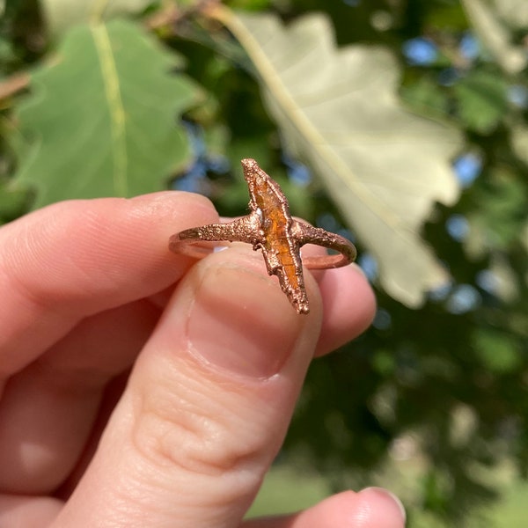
Would you say the ring seen at x=269, y=236 lies more than 9.4 inches from where the camera is? Reply YES or NO.

NO

Does the copper ring seen at x=248, y=234 or the spot at x=9, y=209 sit farther from the camera?

The spot at x=9, y=209

Depth estimate for the spot at x=252, y=316, please. (in inches)

4.6 inches

Looking at this photo, what's the depth of the spot at x=124, y=62 (inches)?

5.9 inches

how far apart the spot at x=252, y=316 and the ring seen at x=269, y=236
(in inches)

0.4 inches

Give an estimate of the distance between the copper ring seen at x=248, y=234 and the spot at x=9, y=209. (in inches)

2.5 inches

What distance separates the spot at x=134, y=50 from the camera (inches)?

5.9 inches

How far is it from the spot at x=124, y=62 over to the spot at x=134, y=50 (inches)?

0.1 inches

